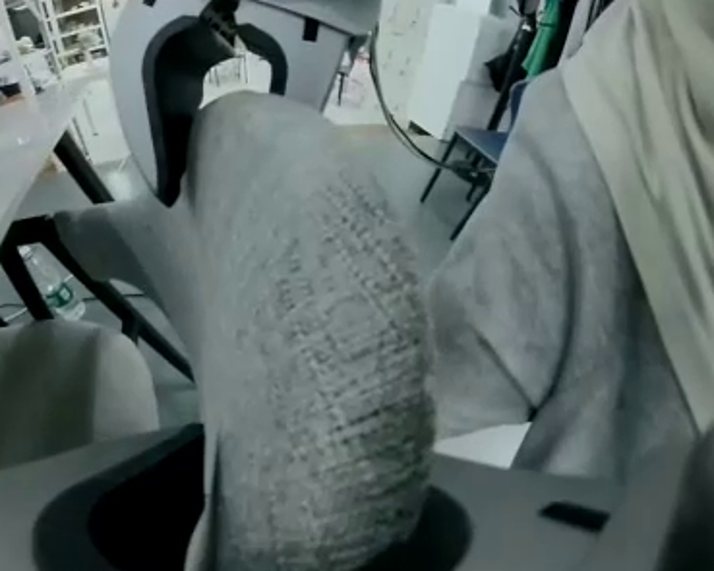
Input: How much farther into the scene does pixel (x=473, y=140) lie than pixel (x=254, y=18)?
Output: 117.4 centimetres
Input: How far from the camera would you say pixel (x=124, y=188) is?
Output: 113.6 centimetres
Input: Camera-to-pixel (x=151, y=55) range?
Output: 8.8 centimetres
